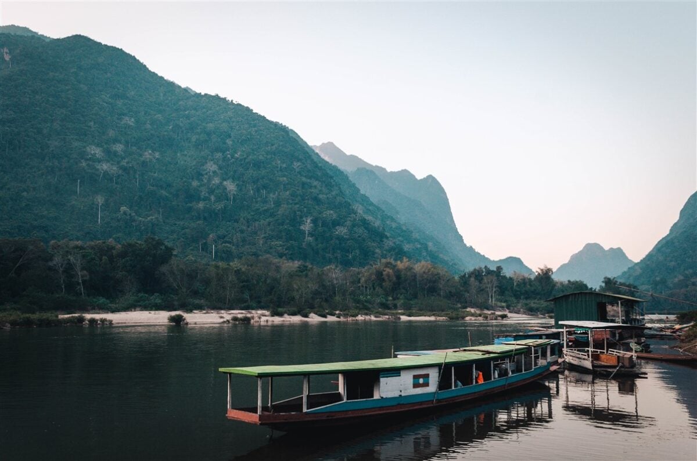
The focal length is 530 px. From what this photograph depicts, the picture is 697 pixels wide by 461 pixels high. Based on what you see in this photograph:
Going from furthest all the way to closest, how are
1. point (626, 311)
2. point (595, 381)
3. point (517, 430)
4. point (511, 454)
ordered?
point (626, 311) > point (595, 381) > point (517, 430) > point (511, 454)

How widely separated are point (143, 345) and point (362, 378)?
43525mm

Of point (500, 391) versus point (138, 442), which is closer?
point (138, 442)

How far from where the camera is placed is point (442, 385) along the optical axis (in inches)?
1348

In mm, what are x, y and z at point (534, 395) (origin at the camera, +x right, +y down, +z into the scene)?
(13392, 11946, 38562)

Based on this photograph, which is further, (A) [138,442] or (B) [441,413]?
(B) [441,413]

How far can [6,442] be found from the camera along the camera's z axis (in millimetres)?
25406

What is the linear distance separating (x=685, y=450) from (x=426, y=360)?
13.3 m

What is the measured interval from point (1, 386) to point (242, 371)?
82.0 feet

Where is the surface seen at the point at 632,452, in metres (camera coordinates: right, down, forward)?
(13.00, 10.17, 24.44)

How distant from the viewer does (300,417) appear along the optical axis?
24.8m

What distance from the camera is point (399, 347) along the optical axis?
2517 inches

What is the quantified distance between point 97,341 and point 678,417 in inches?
2446

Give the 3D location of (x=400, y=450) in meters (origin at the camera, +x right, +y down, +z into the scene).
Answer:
(2.39, 10.13, 24.59)

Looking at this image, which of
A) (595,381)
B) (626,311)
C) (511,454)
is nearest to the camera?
(511,454)

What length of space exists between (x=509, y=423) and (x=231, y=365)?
26686mm

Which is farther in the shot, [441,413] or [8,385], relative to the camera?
[8,385]

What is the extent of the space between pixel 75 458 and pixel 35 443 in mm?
3486

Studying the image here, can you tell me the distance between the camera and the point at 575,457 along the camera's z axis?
23.7 m

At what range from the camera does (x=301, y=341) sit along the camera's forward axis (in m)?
72.2

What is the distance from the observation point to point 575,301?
66562mm

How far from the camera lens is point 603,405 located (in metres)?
35.1

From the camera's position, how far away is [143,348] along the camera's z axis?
61.4 m
